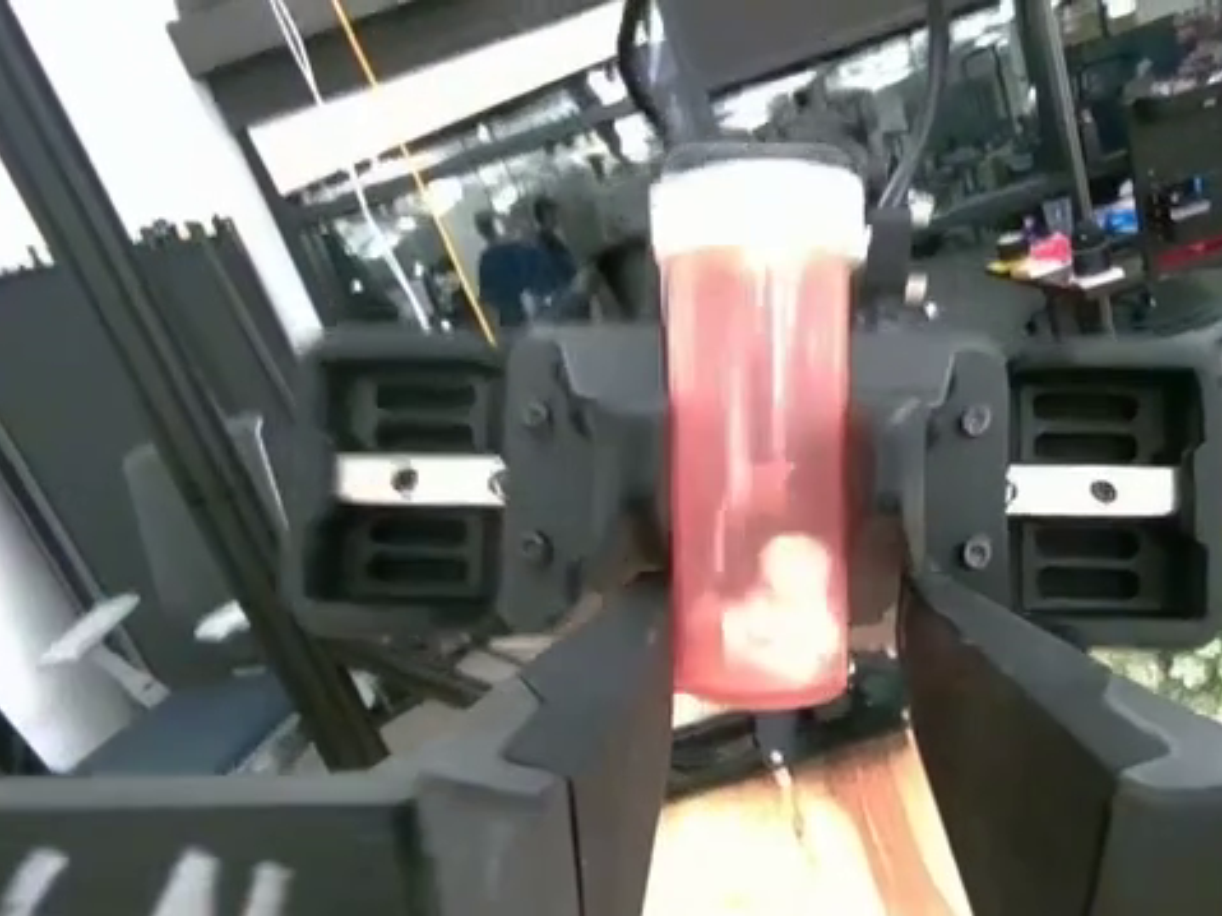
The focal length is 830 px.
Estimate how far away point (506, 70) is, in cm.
326.5
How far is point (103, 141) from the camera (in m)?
2.826
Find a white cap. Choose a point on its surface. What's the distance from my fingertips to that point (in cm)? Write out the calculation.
Where the fingertips would meet: at (801, 599), depth ≈ 10.9 cm
White cap: at (764, 205), depth ≈ 9.5 cm
Ahead = object depth - fingertip depth = 9.5 - 10.9 = -1.4 cm
Right of the fingertips ≈ -0.6 cm
Down from the fingertips ≈ -4.8 cm
Distance = sqrt(ahead^2 + right^2 + down^2) = sqrt((-1.4)^2 + (-0.6)^2 + (-4.8)^2) = 5.0 cm
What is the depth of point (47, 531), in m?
2.454
